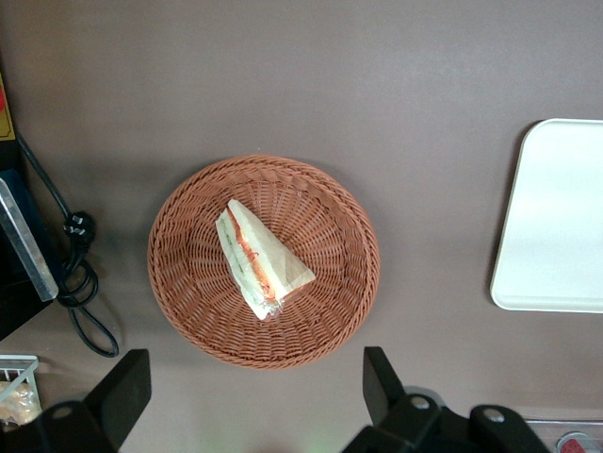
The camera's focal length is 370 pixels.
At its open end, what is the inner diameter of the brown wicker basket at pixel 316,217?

27.4 cm.

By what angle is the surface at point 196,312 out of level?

57 deg.

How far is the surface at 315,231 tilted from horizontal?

2 deg.

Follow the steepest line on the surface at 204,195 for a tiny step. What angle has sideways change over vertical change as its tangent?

31 deg.

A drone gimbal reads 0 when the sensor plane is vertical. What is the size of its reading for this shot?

72 deg.

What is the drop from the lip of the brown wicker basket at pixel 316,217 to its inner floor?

4.6 cm.

